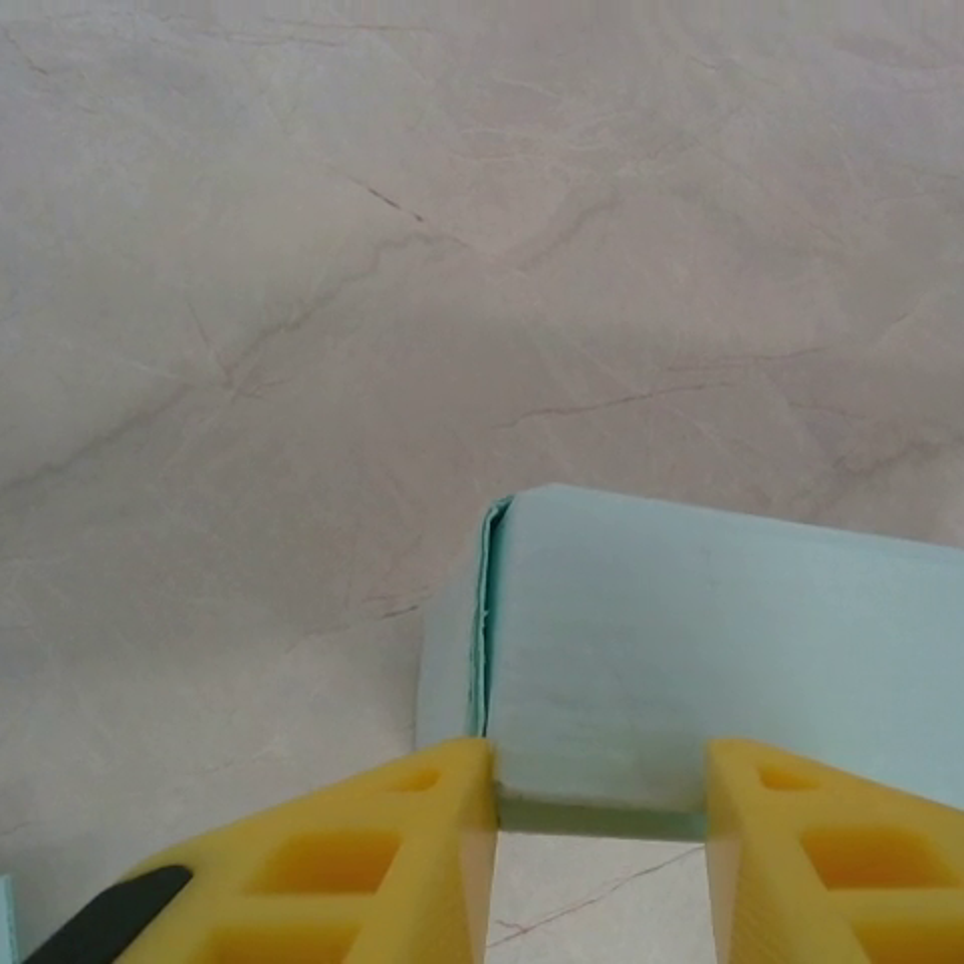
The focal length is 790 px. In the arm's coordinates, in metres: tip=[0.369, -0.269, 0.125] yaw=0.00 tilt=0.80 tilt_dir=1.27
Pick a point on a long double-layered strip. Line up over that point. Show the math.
Long double-layered strip: at (824, 643)
Spot straight below the gripper: (597, 783)
Offset right in the image ≈ 0.032 m
Offset up in the image ≈ 0.017 m
Image right, in the arm's axes = (cos(yaw), sin(yaw)) = (cos(0.00), sin(0.00)) = (1.000, 0.000)
Image up, in the arm's axes = (-sin(yaw), cos(yaw)) = (0.000, 1.000)
Move = offset right * image right + offset up * image up = 0.032 * (1.000, 0.000) + 0.017 * (0.000, 1.000) = (0.032, 0.017) m
Target = tip + move = (0.369, -0.269) + (0.032, 0.017) = (0.401, -0.252) m
Length of the move = sqrt(0.032^2 + 0.017^2) = 0.036 m
Already lined up (within 0.02 m)? 0.036 >= 0.02, so no
